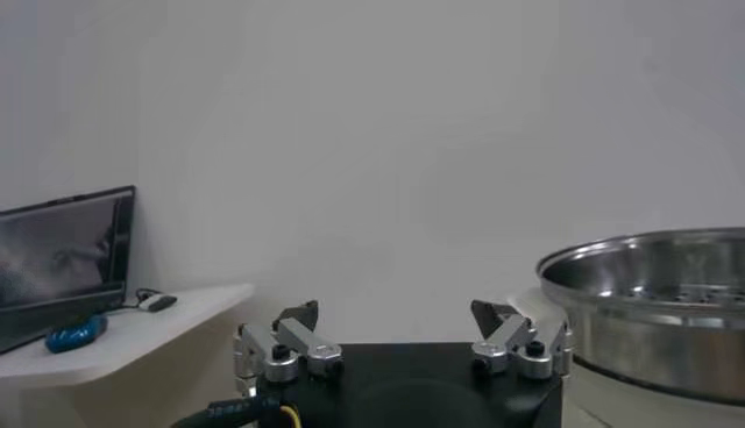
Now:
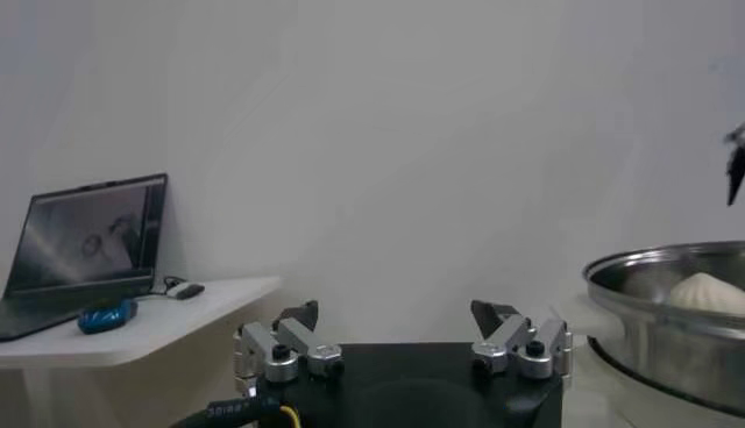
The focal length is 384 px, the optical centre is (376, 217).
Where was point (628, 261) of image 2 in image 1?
[576, 254]
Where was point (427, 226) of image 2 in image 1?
[396, 228]
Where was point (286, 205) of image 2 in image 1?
[258, 213]
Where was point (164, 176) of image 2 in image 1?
[132, 188]
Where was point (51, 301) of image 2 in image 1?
[17, 321]
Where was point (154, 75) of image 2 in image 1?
[117, 86]
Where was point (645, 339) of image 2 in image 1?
[586, 328]
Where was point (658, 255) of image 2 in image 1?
[602, 247]
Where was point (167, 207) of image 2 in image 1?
[136, 220]
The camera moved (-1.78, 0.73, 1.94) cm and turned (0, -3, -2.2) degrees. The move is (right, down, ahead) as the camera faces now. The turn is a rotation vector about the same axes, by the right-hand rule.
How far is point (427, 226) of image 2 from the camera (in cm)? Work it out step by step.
Match in image 1: (396, 228)
Lens distortion: small
Corrected for the turn = (396, 228) rotated by (0, 3, 2.2) degrees = (416, 229)
Parallax in x = 416 - 427 = -11 px
Pixels from centre = 416 - 376 = 40 px
Depth = (focal length * move right - pixels from centre * move ahead) / parallax = (384 * (-1.78) - 40 * 1.94) / (-11) = (-683.52 - 77.6) / (-11) = -761.12 / (-11) = 69.2 cm
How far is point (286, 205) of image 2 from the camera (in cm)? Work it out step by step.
Match in image 1: (258, 213)
Lens distortion: small
Corrected for the turn = (258, 213) rotated by (0, 3, 2.2) degrees = (280, 209)
Parallax in x = 280 - 286 = -6 px, too small to triangulate
Depth by eye: about 73.4 cm
